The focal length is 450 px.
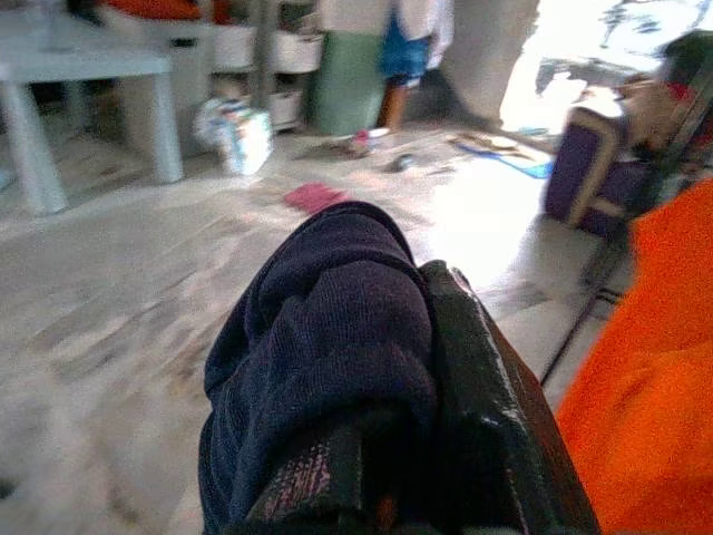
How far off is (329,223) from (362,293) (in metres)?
0.039

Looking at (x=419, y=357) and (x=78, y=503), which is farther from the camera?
(x=78, y=503)

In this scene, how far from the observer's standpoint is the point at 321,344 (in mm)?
62

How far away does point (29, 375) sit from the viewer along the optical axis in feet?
3.089

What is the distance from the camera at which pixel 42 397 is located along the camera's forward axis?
0.908 metres

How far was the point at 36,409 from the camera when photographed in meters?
0.888

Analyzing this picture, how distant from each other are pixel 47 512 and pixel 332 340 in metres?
0.977

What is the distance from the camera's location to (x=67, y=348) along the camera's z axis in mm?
1007

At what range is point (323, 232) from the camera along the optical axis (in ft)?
0.318

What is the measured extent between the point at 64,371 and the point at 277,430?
1108 mm

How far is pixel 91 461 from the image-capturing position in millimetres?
835

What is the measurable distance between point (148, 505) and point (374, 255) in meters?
0.919

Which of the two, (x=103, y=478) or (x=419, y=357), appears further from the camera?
(x=103, y=478)

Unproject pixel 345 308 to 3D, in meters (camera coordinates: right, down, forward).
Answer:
(-0.001, 0.007, 0.065)

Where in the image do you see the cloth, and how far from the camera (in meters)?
[324,347], 0.062 meters

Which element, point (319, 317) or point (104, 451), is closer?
point (319, 317)

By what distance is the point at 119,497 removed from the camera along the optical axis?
804mm

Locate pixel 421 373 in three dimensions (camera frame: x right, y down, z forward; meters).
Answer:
(0.009, 0.015, 0.060)
